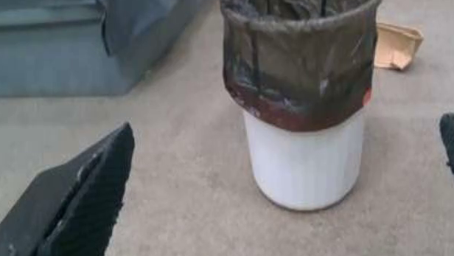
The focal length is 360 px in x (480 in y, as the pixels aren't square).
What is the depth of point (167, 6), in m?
1.067
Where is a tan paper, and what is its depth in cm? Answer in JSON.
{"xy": [399, 42], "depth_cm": 90.9}
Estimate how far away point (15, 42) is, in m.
1.007
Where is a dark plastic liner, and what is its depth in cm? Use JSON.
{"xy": [318, 42], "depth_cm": 42.0}
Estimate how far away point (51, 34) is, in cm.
97.0
